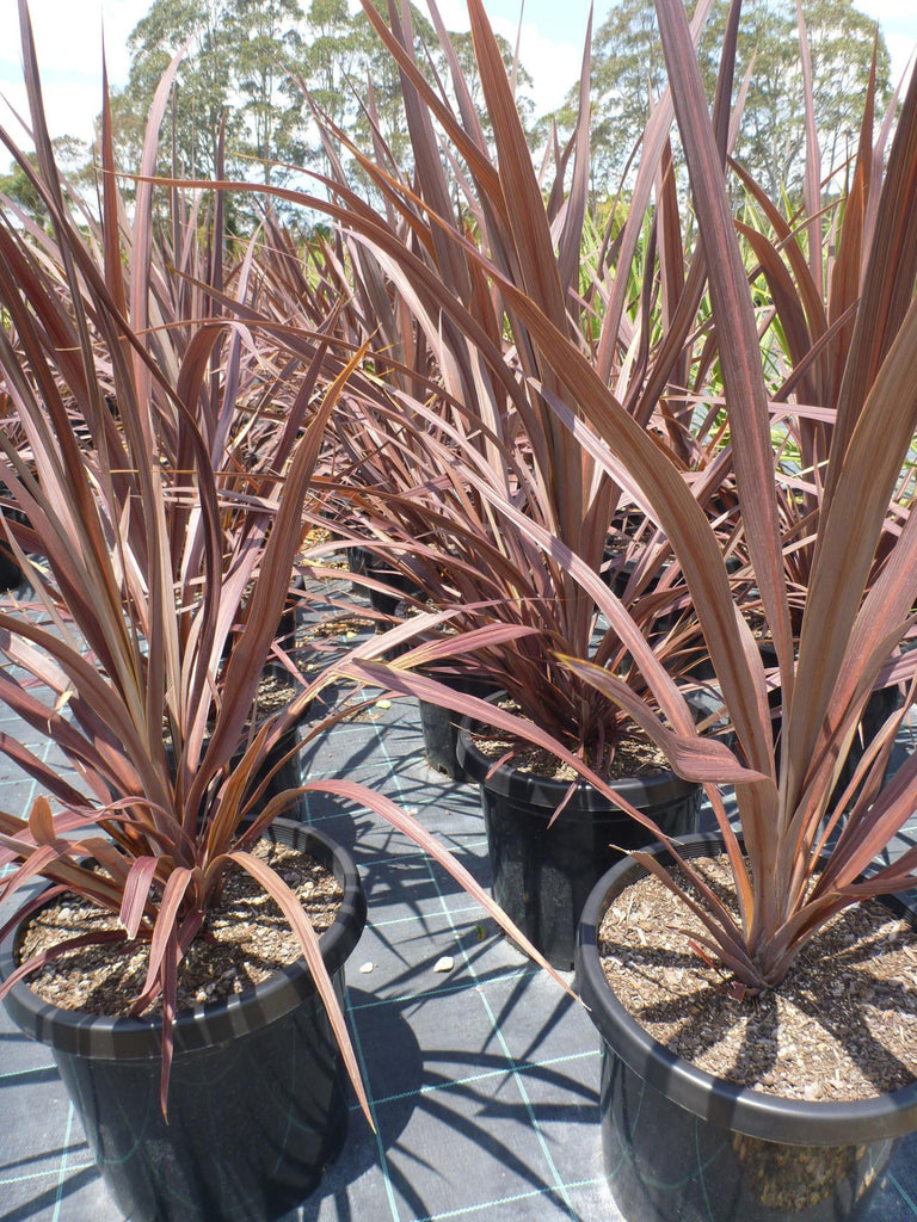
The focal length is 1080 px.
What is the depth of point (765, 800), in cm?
91.0
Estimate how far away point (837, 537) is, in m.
0.788
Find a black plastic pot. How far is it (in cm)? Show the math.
Location: (566, 845)
Edge pixels: (491, 862), (699, 798)
Apparent size = √((699 − 491)² + (862 − 798)²) = 218 px
Physical size ≈ 27.3 cm
Depth = focal length × physical size / apparent size = 1080 × 27.3 / 218 = 135.2 cm
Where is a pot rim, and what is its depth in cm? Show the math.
Location: (555, 788)
Edge pixels: (457, 759), (700, 788)
Apparent size = √((700 − 457)² + (788 − 759)²) = 245 px
Physical size ≈ 29.2 cm
Depth = focal length × physical size / apparent size = 1080 × 29.2 / 245 = 128.7 cm
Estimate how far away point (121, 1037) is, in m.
0.974
